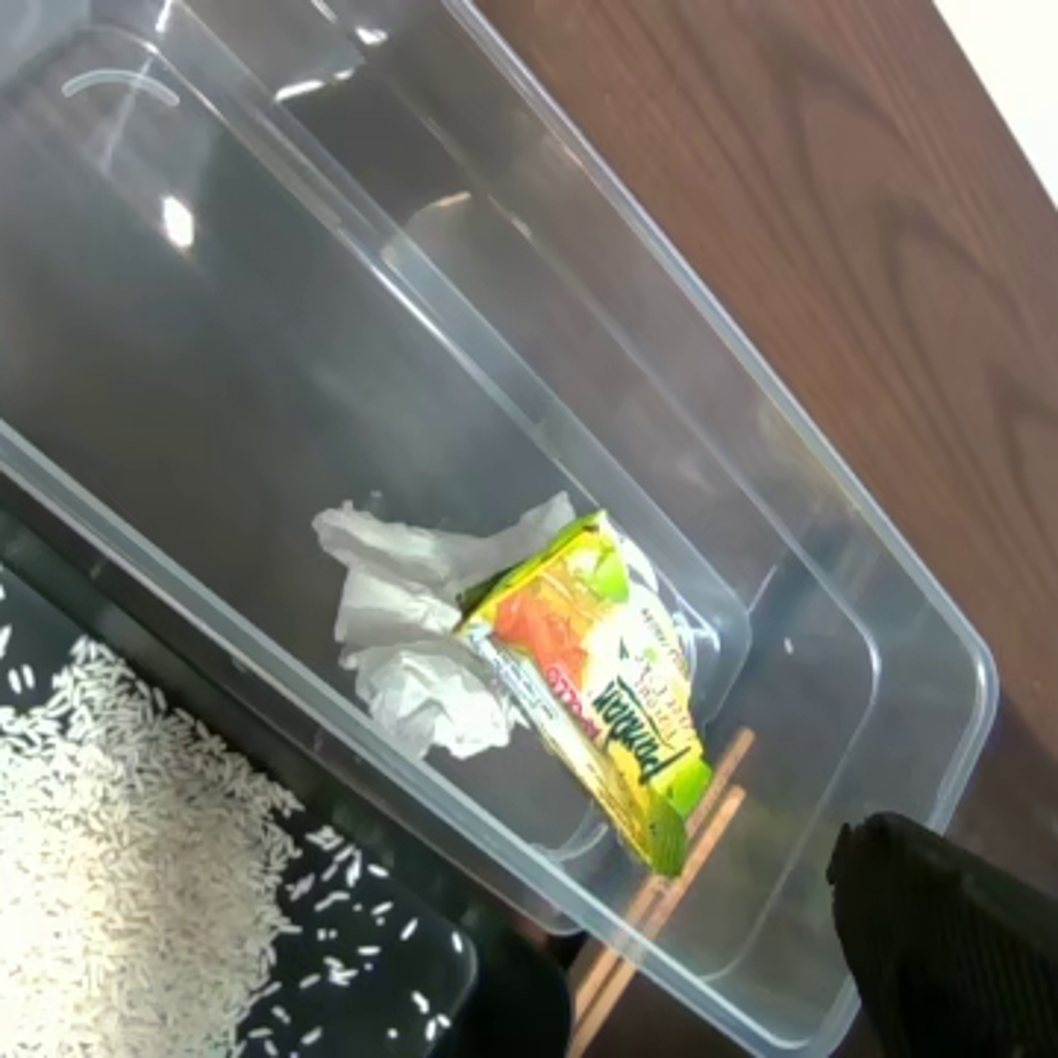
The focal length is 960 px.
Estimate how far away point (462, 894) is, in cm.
31.1
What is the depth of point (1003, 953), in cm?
7.1
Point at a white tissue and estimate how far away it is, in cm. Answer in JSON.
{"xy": [424, 689], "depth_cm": 26.2}
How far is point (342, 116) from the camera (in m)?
0.276
